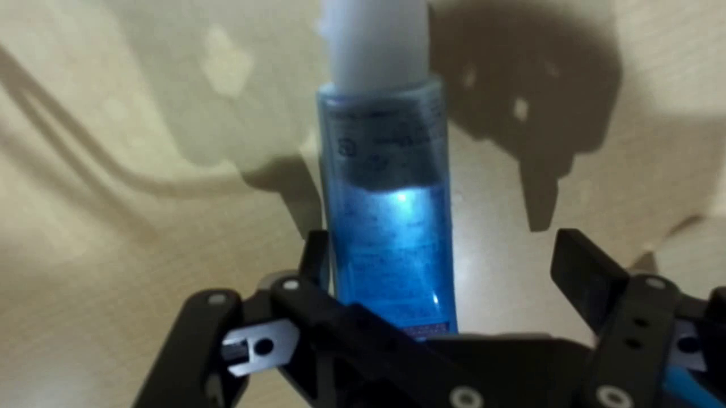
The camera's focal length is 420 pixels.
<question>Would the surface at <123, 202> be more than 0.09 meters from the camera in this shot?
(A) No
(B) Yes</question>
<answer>(B) Yes</answer>
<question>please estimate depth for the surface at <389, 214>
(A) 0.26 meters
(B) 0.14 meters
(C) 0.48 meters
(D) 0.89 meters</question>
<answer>(B) 0.14 meters</answer>
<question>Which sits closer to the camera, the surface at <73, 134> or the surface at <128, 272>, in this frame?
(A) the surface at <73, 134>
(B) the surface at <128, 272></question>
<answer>(A) the surface at <73, 134></answer>
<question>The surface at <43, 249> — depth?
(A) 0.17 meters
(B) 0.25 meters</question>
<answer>(A) 0.17 meters</answer>
